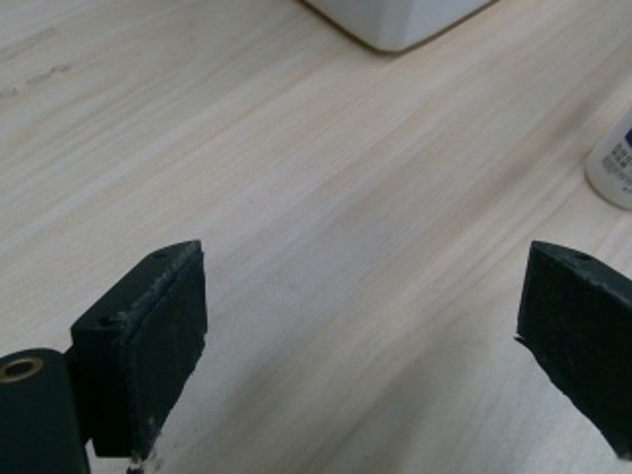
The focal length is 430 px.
Input: Check whether the distance from the camera to the point at (164, 36) is below 10 cm. Answer yes or no.
Output: No
Input: Checking: how far is the point at (46, 309) from my camera right now? A rough figure will do.
Output: 14 cm
Input: Depth-wise, which is further back, the point at (109, 354) or the point at (141, 164)?
Output: The point at (141, 164)
Input: For the point at (40, 204) and the point at (103, 72), whose distance to the camera is larger?
Output: The point at (103, 72)
